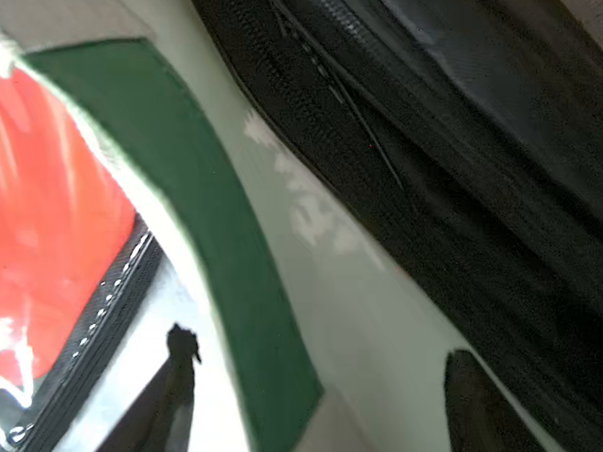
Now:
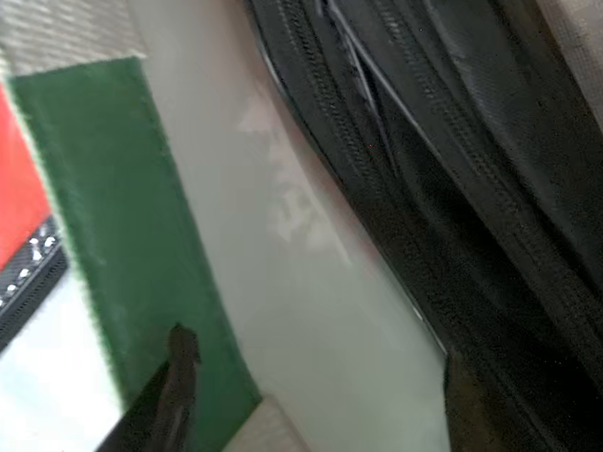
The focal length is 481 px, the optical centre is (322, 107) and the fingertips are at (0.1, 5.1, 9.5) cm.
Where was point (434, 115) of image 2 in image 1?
[407, 106]
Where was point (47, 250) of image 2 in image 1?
[116, 290]
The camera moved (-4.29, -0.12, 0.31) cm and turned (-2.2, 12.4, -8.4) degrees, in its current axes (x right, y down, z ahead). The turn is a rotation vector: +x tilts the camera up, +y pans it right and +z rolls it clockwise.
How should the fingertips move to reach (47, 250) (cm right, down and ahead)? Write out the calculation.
In image 1: (116, 290)
Lens distortion: small
Without the rotation = (116, 290) rotated by (2.2, -12.4, 8.4) degrees = (-46, 248)
Disparity in x = -46 - 47 = -93 px
Pixels from centre = -46 - 322 = -368 px
Depth = (focal length * move right - pixels from centre * move ahead) / disparity = (481 * (-4.29) - (-368) * 0.31) / (-93) = (-2063.49 - (-114.08)) / (-93) = -1949.41 / (-93) = 21.0 cm
Right of the camera ≈ -12.0 cm
Down from the camera ≈ 5.8 cm
From the fingertips = (right, down, depth) - fingertips = (-12.0, 5.8, 21.0) - (0.1, 5.1, 9.5) = (-12.1, 0.7, 11.5) cm
Between the fingers? no
